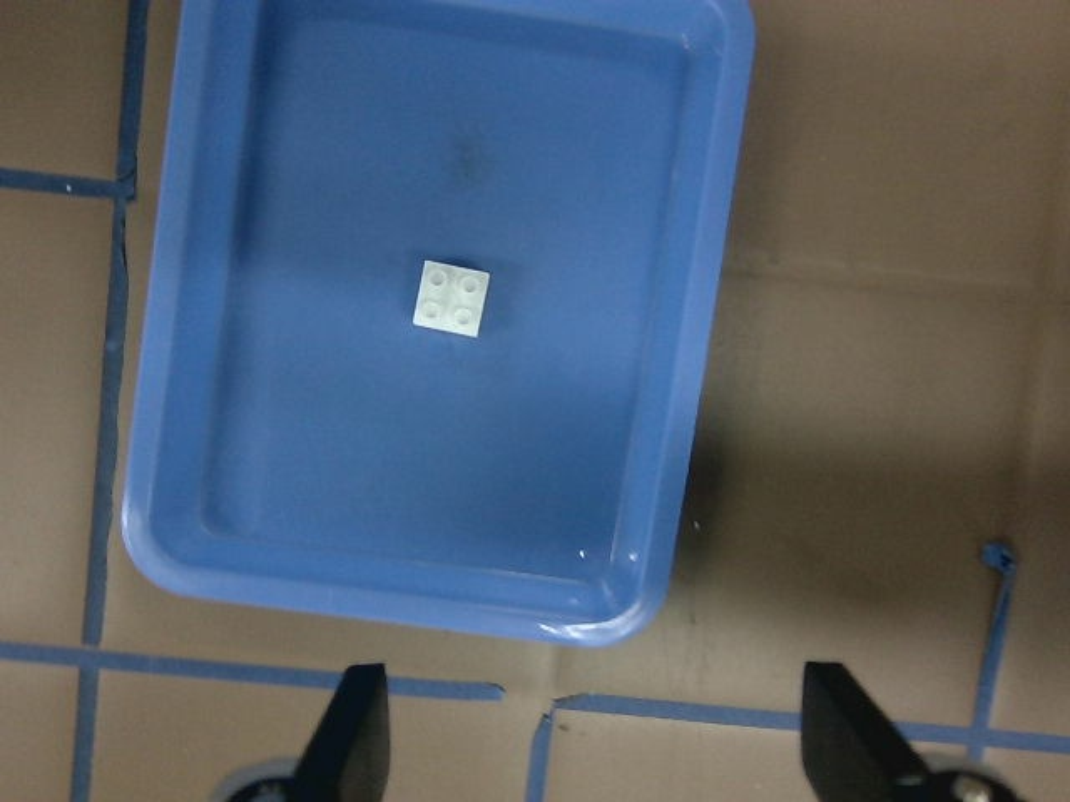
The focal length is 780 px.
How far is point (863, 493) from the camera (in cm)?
41.3
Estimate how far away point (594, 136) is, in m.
0.393
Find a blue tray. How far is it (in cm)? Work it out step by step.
Location: (340, 458)
Opposite edges: (154, 261), (710, 328)
Span in pixels = sqrt((710 - 154)^2 + (328 - 261)^2) = 560 px
True span: about 26.3 cm
Distance = focal length * true span / span in pixels = 780 * 26.3 / 560 = 36.6 cm
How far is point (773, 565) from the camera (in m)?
0.415
